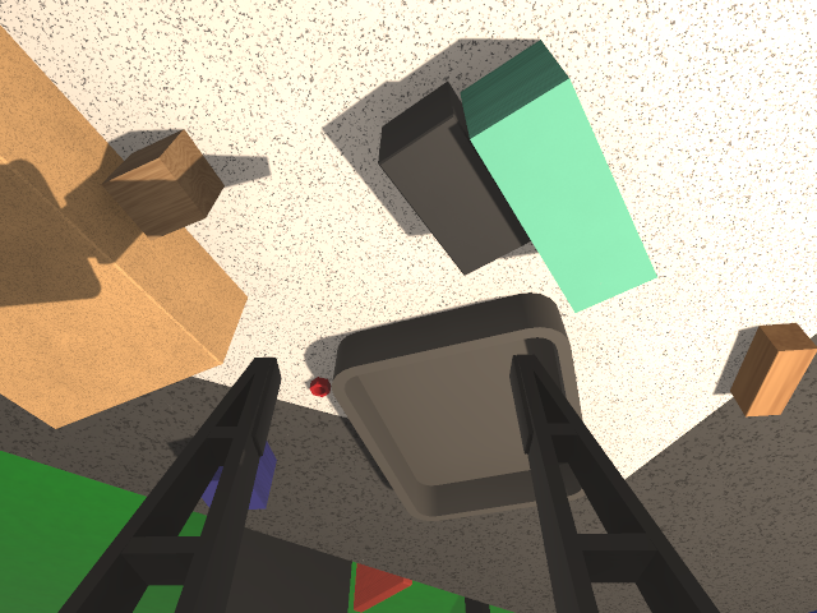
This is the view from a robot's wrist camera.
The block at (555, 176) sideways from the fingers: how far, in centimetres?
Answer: 6.3 right
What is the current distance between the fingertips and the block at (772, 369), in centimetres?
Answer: 29.1
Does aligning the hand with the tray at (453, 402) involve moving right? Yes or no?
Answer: Yes
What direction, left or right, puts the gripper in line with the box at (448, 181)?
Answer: right
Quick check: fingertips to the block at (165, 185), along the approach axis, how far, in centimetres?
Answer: 11.2
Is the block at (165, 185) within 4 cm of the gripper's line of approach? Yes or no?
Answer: No
